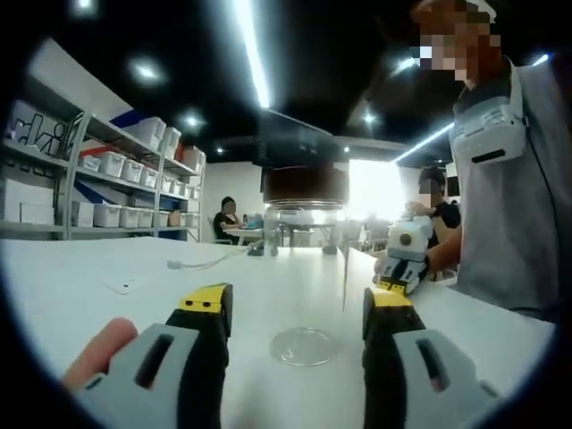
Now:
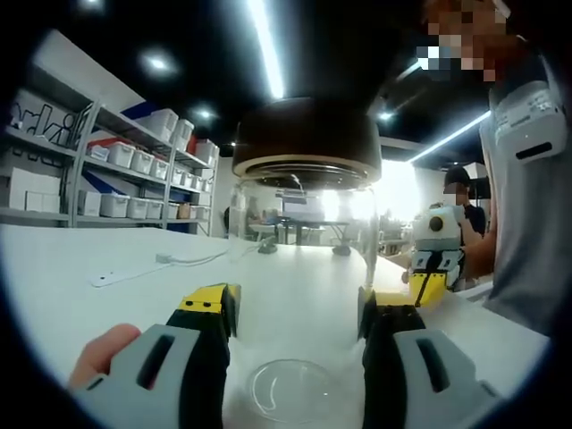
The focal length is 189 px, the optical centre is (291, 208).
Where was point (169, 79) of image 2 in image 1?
[157, 87]
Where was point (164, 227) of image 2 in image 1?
[155, 235]
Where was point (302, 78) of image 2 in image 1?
[287, 84]
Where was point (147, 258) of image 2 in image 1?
[160, 265]
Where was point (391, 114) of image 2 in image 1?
[374, 117]
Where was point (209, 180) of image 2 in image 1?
[197, 187]
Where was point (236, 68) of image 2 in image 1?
[223, 75]
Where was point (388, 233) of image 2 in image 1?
[375, 232]
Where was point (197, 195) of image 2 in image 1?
[186, 202]
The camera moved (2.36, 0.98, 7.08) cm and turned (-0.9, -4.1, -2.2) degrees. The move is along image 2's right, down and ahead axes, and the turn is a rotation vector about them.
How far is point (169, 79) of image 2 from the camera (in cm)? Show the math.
In image 1: (157, 87)
Lens distortion: too large to triangulate
Depth by eye ≈ 190.3 cm
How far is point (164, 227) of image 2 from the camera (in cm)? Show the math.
In image 1: (155, 235)
Lens distortion: too large to triangulate
Depth by eye ≈ 209.7 cm
